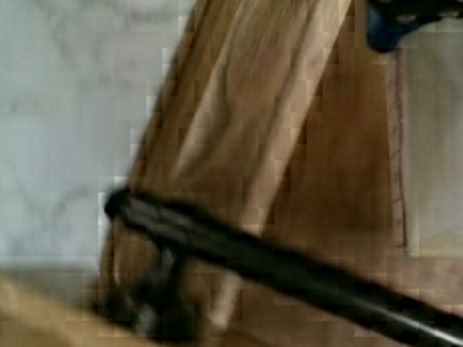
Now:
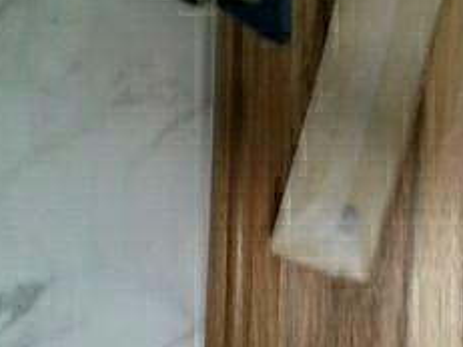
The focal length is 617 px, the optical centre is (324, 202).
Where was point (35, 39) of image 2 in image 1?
out of view
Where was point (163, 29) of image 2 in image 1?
out of view
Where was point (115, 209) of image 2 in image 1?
out of view
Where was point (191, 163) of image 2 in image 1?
out of view
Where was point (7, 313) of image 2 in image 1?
out of view
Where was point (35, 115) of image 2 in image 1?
out of view
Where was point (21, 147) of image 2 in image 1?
out of view
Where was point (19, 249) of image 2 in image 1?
out of view
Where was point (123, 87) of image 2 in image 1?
out of view
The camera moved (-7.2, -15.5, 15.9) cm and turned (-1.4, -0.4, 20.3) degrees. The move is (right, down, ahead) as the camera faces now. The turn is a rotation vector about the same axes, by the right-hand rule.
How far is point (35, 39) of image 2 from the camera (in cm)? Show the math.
In image 1: out of view, so can't triangulate
Estimated depth ≈ 25.2 cm
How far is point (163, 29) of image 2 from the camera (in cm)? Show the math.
In image 1: out of view, so can't triangulate
Estimated depth ≈ 24.2 cm
